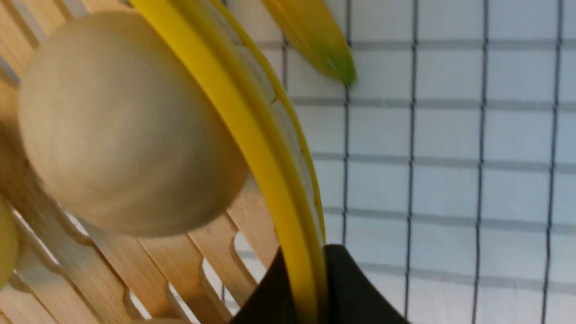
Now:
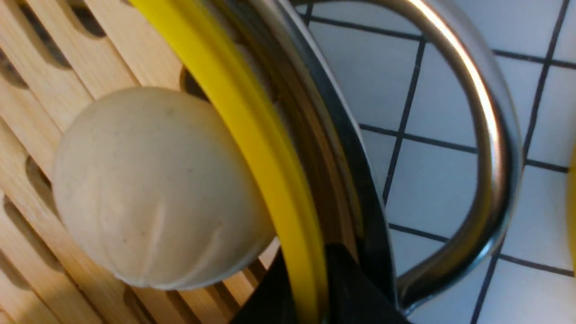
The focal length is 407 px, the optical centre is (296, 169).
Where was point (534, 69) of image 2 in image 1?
out of view
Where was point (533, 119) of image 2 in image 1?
out of view
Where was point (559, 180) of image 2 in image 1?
out of view
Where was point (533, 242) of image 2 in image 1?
out of view
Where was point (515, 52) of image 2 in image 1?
out of view
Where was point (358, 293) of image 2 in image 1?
on the gripper
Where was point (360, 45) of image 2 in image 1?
out of view
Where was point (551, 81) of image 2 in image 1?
out of view
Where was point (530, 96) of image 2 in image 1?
out of view
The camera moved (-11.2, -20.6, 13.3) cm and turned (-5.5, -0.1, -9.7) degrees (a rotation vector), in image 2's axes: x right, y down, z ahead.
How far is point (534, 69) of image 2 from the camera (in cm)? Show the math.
In image 1: out of view, so can't triangulate
Depth by eye ≈ 15.1 cm
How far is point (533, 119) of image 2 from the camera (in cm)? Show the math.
In image 1: out of view, so can't triangulate
Depth by eye ≈ 15.3 cm
